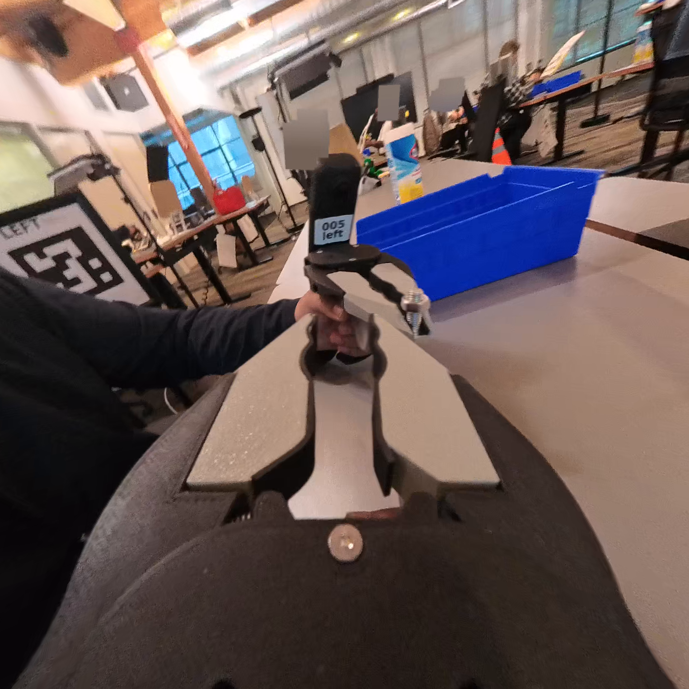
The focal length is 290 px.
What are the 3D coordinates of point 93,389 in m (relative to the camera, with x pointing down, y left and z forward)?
(0.053, 0.297, 0.342)

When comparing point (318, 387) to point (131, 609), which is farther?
point (318, 387)

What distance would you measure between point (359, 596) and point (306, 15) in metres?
6.668

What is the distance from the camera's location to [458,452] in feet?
0.229

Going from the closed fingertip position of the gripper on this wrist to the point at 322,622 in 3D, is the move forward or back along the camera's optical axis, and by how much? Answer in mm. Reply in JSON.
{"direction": "back", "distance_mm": 111}

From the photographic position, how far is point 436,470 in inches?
2.58

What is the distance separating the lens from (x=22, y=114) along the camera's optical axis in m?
3.229

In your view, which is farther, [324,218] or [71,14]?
[71,14]

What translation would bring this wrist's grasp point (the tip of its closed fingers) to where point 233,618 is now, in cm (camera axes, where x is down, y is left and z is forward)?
(5.4, 1.6, -11.1)

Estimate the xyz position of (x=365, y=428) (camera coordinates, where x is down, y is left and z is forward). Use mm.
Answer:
(81, -20, 279)

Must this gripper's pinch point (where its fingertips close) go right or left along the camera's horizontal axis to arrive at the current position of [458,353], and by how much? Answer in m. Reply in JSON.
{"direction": "right", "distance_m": 0.127}

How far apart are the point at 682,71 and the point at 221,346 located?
298.2cm

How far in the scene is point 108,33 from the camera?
3.511m

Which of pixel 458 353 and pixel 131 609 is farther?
pixel 458 353

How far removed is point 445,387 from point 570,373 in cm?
23.6

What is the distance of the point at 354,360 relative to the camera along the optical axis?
337mm

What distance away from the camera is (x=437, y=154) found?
11.172ft

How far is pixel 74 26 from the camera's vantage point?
3443 millimetres

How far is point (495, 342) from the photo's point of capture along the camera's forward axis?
316 millimetres

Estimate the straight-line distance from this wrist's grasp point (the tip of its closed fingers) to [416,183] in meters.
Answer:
0.852

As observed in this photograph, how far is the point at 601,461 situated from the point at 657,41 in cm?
309.0

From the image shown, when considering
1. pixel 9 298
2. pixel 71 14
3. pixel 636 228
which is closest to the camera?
pixel 9 298

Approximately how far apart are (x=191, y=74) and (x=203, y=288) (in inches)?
149.40

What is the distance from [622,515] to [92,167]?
7.853 feet

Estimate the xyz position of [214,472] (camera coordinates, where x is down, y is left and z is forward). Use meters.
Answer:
(0.029, 0.029, 0.065)

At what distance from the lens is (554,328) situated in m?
0.303

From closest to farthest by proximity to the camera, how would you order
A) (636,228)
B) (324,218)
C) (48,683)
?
1. (48,683)
2. (324,218)
3. (636,228)
